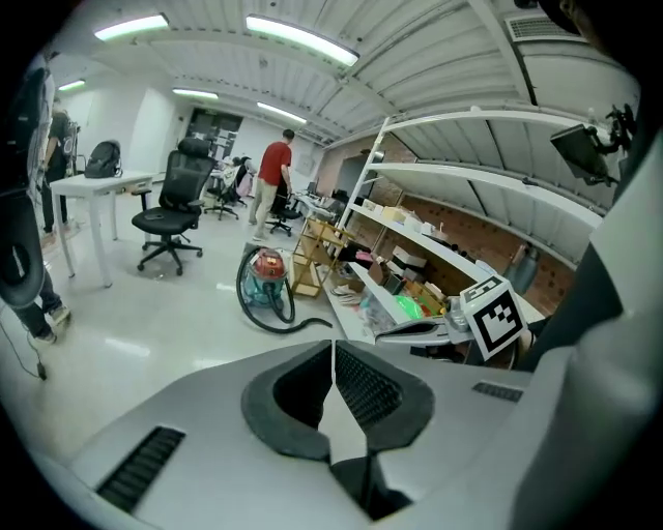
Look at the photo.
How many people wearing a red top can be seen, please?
One person
Which of the vacuum cleaner at pixel (267, 280) and the surface at (314, 301) is at the front, depth-wise? Use a full sentence.
Of the surface at (314, 301) and the vacuum cleaner at pixel (267, 280), the one nearer the lens is the vacuum cleaner at pixel (267, 280).
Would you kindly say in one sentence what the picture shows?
The picture shows a gripper's view of an indoor workspace with people, furniture, cleaning equipment and a long set of cluttered shelves.
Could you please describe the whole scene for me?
This is a wide fisheye view of a bright workshop or office with a pale, shiny floor and strip lights on a ribbed ceiling. There are desks, office chairs and a few people towards the left and back, while cluttered white shelves stand along a brick wall on the right. Dark gripper jaws on a grey body fill the bottom of the picture.
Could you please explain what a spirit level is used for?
A spirit level is used to check whether a surface is perfectly horizontal or vertical.
Quick one: depth of the surface at (350, 165)? Use a full sentence.
The surface at (350, 165) is at a depth of 2.14 meters.
whats closer to the camera the surface at (450, 289) or the surface at (296, 351)
Use a full sentence.
Between the surface at (450, 289) and the surface at (296, 351), the one more in the foreground is the surface at (296, 351).
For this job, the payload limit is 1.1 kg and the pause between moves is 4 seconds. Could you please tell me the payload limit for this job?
1.1 kg
